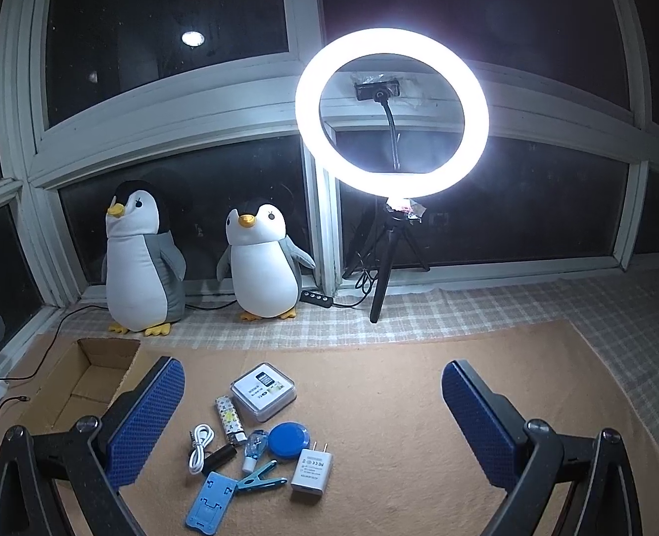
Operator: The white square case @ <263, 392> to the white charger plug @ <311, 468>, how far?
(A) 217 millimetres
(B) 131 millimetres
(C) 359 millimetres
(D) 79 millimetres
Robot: (B) 131 millimetres
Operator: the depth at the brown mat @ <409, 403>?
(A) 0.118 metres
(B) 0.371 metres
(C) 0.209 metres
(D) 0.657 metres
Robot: (B) 0.371 metres
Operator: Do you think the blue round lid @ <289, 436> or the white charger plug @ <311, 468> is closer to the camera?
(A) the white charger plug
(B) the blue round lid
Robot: (A) the white charger plug
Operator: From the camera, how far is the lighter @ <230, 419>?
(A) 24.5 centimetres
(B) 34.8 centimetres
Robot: (B) 34.8 centimetres
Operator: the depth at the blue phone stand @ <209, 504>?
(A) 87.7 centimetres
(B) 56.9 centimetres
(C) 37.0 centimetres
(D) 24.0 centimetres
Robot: (D) 24.0 centimetres
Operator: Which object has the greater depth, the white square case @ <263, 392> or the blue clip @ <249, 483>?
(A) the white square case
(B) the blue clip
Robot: (A) the white square case
